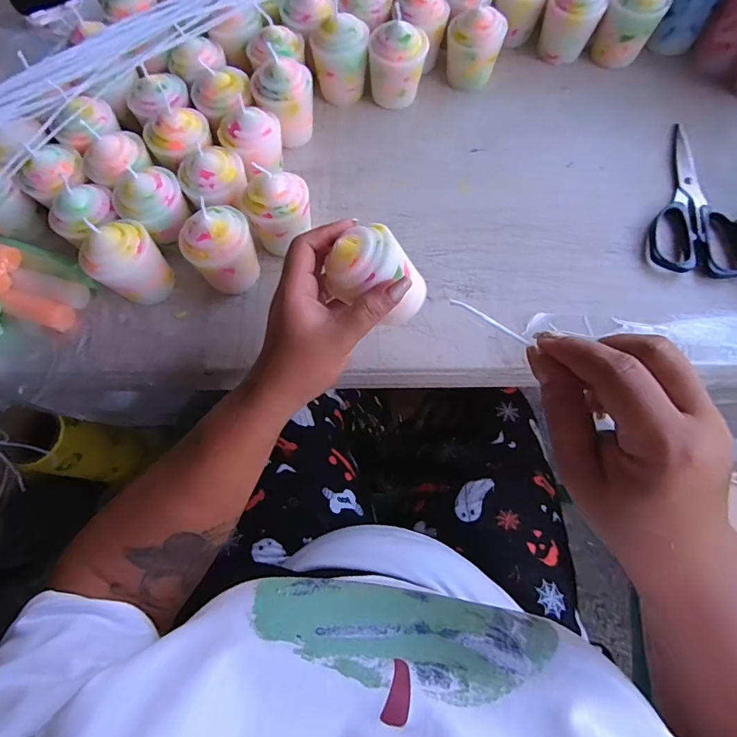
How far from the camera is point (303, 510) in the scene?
467 millimetres

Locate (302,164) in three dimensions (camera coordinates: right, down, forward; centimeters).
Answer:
(-6.8, -21.2, 44.1)

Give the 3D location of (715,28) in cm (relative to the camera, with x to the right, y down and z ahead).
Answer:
(35.7, -35.0, 44.9)

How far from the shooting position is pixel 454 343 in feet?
1.25

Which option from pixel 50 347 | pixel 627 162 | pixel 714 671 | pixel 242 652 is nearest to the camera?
pixel 242 652

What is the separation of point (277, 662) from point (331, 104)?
50.2cm

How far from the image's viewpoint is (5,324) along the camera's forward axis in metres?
0.38

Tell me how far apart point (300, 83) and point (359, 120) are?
0.276ft

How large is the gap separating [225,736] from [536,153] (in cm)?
51.1

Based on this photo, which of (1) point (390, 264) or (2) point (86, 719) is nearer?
(2) point (86, 719)

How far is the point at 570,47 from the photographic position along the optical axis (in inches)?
18.38

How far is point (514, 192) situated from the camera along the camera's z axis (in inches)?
16.92

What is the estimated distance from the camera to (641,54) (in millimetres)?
496

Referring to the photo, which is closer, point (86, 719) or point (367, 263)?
point (86, 719)

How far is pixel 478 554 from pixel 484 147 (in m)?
0.41

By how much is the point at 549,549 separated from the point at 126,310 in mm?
459

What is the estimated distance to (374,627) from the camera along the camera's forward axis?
0.23 m

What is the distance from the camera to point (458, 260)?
0.41 metres

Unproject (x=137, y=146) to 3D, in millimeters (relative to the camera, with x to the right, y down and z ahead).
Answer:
(-209, -201, 378)

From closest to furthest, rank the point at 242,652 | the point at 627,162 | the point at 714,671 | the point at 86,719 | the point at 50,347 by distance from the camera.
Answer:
the point at 86,719, the point at 242,652, the point at 714,671, the point at 50,347, the point at 627,162

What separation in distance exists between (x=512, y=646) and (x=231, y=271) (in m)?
0.32

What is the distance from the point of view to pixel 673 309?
0.39 metres

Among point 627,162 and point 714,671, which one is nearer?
point 714,671
